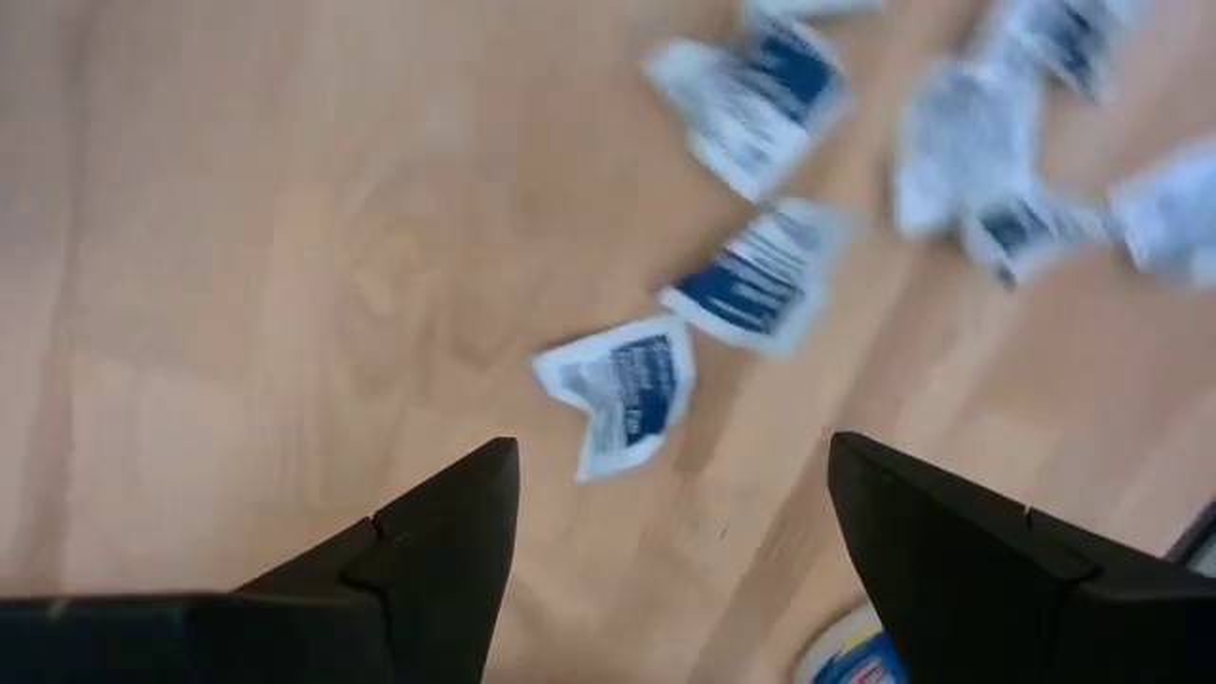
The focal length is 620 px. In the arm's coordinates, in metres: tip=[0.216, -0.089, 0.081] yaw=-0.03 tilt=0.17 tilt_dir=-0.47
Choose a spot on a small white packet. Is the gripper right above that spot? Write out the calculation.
Small white packet: pixel (618, 373)
Going straight down, the gripper lands at: (605, 299)
Gap right in the image ≈ 0.004 m
Gap up in the image ≈ -0.024 m
Image right, in the arm's axes = (cos(yaw), sin(yaw)) = (cos(-0.03), sin(-0.03)) = (1.000, -0.030)
Image up, in the arm's axes = (-sin(yaw), cos(yaw)) = (0.030, 1.000)
Move = gap right × image right + gap up × image up = 0.004 × (1.000, -0.030) + (-0.024) × (0.030, 1.000) = (0.003, -0.024) m
Goal = tip + move = (0.216, -0.089) + (0.003, -0.024) = (0.219, -0.113) m
Distance to move = √(0.003² + (-0.024)²) = 0.024 m
Lined up (within 0.02 m)? 0.024 ≥ 0.02, so no
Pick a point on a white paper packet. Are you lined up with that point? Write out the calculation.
White paper packet: pixel (1163, 202)
Going straight down, the gripper lands at: (605, 299)
Gap right in the image ≈ 0.177 m
Gap up in the image ≈ 0.025 m
Image right, in the arm's axes = (cos(yaw), sin(yaw)) = (cos(-0.03), sin(-0.03)) = (1.000, -0.030)
Image up, in the arm's axes = (-sin(yaw), cos(yaw)) = (0.030, 1.000)
Move = gap right × image right + gap up × image up = 0.177 × (1.000, -0.030) + 0.025 × (0.030, 1.000) = (0.178, 0.020) m
Goal = tip + move = (0.216, -0.089) + (0.178, 0.020) = (0.394, -0.069) m
Distance to move = √(0.178² + 0.020²) = 0.179 m
Lined up (within 0.02 m)? 0.179 ≥ 0.02, so no
